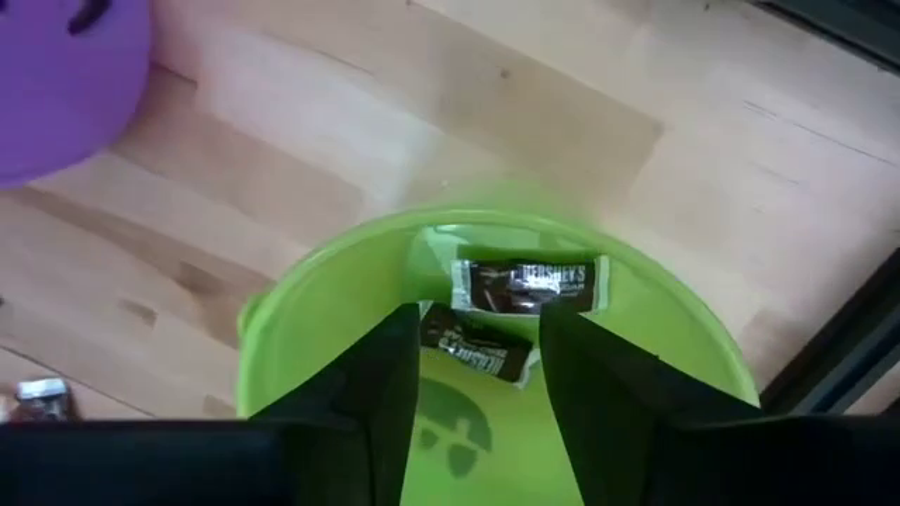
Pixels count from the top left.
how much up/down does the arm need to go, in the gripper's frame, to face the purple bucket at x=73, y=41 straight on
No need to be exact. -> About 7 centimeters up.
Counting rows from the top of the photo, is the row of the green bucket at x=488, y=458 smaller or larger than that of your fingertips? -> The row number is larger for the green bucket at x=488, y=458.
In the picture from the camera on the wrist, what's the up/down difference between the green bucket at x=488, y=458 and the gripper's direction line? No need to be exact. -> The green bucket at x=488, y=458 is 11 centimeters down.
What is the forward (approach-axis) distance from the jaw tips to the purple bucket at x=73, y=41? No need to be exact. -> About 8 centimeters.
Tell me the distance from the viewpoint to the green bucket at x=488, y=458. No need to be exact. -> Maybe 21 centimeters.
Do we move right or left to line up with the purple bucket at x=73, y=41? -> Left!
